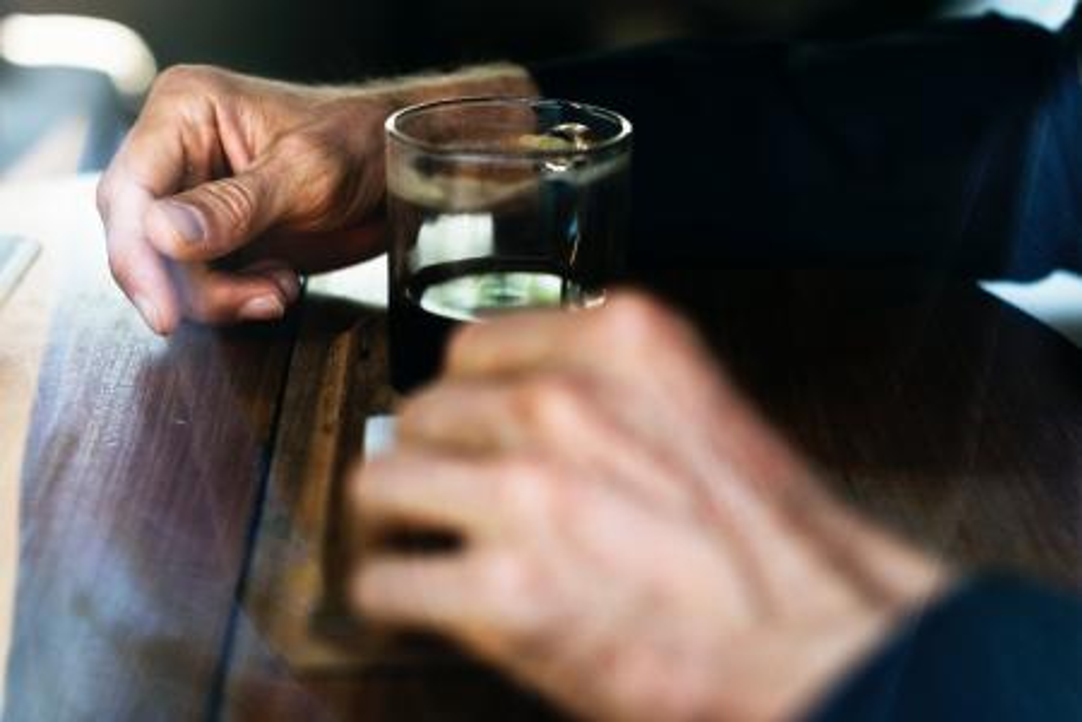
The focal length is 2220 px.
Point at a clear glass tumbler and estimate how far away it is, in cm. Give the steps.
Location: (498, 215)
Edges: (390, 323), (609, 111)
Size in the image = √((609 - 390)² + (323 - 111)²) = 305 px
Actual size ≈ 9.7 cm
Distance = focal length × actual size / size in the image = 2220 × 9.7 / 305 = 70.6 cm
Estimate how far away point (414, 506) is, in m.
0.541
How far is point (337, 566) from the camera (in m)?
0.596
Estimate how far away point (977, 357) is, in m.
0.755
